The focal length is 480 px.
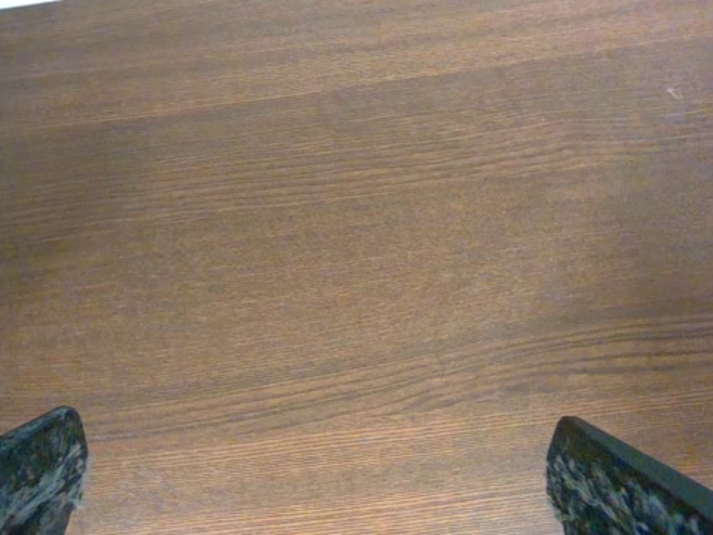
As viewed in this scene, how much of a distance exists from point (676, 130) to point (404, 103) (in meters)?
0.225

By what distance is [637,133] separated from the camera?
1.352 ft

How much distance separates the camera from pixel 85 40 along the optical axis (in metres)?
0.444

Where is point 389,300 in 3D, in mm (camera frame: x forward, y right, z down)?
(371, 25, 26)

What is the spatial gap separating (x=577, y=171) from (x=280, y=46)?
0.281m

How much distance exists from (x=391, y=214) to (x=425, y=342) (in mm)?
105

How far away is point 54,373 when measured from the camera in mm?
353

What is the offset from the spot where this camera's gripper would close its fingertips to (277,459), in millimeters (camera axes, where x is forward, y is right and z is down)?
(242, -49, 102)

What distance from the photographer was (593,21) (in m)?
0.445

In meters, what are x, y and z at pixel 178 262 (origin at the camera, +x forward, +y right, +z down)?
(0.379, -0.143, -0.004)

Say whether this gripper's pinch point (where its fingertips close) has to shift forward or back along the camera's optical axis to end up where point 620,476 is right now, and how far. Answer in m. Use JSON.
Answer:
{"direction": "back", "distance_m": 0.017}

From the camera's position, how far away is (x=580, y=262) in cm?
38.0

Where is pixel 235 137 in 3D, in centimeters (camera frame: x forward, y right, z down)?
(41.2, -10.5, -11.3)

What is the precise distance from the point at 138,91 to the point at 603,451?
1.512 feet

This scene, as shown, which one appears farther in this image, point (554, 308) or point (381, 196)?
point (381, 196)

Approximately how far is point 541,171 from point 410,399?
21.2 centimetres

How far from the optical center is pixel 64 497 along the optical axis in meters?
0.083

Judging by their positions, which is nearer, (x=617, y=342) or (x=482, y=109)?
(x=617, y=342)

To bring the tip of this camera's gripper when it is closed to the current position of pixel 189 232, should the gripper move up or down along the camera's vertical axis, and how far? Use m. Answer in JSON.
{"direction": "up", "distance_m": 0.062}

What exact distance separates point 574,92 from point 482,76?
0.079 metres

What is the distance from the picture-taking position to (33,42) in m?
0.444

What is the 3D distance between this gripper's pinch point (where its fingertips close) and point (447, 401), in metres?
0.272

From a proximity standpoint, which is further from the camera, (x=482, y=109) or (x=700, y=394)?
(x=482, y=109)

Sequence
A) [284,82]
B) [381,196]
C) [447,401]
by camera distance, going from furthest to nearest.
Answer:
[284,82] → [381,196] → [447,401]

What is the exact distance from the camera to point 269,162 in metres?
0.405

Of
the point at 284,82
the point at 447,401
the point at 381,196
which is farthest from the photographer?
the point at 284,82

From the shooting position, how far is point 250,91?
42.6cm
